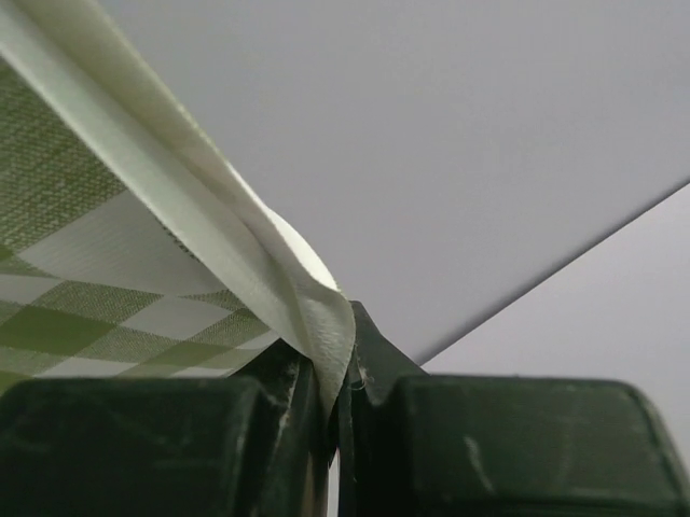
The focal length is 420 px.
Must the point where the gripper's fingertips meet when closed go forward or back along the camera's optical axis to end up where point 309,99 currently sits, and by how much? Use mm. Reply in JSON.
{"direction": "forward", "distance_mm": 118}

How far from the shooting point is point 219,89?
0.813ft

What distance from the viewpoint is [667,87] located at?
33.8cm

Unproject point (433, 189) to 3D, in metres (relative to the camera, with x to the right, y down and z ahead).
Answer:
(0.077, -0.056, 0.346)

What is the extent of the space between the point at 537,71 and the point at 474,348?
0.311 m

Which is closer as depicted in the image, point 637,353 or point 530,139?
point 530,139

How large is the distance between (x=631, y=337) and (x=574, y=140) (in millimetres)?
200

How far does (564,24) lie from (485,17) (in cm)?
6.1

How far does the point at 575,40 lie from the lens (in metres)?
0.289

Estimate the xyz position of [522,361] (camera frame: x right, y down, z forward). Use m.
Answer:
(0.197, 0.113, 0.454)

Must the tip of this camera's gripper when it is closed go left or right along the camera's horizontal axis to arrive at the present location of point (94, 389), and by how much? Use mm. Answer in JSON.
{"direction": "left", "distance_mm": 17}

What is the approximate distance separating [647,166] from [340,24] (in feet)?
1.103

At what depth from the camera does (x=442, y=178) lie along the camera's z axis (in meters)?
0.341

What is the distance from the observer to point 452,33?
0.866ft

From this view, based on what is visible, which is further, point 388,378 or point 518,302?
point 518,302

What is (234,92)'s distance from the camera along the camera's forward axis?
25.1 centimetres

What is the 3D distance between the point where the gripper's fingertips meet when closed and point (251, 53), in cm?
17.0

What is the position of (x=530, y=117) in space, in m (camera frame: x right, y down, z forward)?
(0.148, -0.109, 0.325)

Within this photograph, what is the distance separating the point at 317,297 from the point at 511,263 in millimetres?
399

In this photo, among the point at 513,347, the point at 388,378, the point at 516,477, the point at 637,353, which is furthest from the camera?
the point at 513,347

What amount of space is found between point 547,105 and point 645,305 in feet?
0.755

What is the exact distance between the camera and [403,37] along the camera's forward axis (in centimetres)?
25.8

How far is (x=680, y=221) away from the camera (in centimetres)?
41.2

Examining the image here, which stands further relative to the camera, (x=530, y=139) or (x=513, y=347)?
(x=513, y=347)

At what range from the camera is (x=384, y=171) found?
1.052 ft

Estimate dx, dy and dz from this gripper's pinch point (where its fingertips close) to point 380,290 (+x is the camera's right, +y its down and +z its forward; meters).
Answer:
(0.041, 0.014, 0.264)

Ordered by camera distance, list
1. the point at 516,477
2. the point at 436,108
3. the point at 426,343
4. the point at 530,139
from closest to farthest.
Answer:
the point at 516,477, the point at 436,108, the point at 530,139, the point at 426,343
